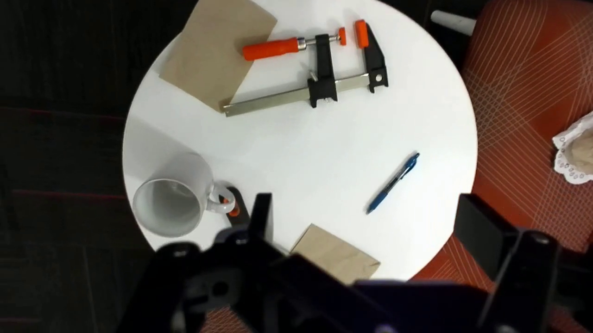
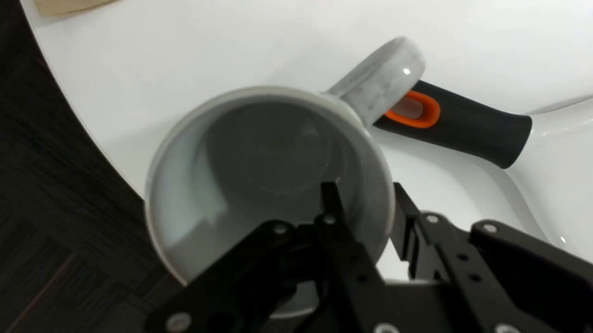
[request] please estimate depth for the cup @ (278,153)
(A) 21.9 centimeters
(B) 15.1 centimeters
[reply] A
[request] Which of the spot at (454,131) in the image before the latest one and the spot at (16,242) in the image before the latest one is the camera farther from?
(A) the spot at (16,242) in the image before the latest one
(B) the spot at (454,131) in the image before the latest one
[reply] A
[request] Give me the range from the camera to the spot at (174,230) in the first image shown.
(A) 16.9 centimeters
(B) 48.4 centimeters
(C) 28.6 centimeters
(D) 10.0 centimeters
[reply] B
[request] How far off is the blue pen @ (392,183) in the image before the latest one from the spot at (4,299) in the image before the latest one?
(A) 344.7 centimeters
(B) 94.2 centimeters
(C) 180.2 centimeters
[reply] C
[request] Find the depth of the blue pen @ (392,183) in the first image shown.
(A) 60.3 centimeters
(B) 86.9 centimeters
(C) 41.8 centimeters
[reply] A
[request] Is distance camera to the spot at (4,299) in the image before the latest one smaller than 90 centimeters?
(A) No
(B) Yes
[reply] A
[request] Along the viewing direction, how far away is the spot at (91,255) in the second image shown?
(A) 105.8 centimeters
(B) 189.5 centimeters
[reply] A
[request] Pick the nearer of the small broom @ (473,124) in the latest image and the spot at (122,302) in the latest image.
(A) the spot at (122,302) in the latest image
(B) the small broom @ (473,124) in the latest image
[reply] B
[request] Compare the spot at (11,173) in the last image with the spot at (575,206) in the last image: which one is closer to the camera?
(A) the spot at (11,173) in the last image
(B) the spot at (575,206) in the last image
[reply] B
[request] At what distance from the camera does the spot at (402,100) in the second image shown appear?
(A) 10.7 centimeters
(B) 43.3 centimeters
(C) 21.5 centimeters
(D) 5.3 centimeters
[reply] C
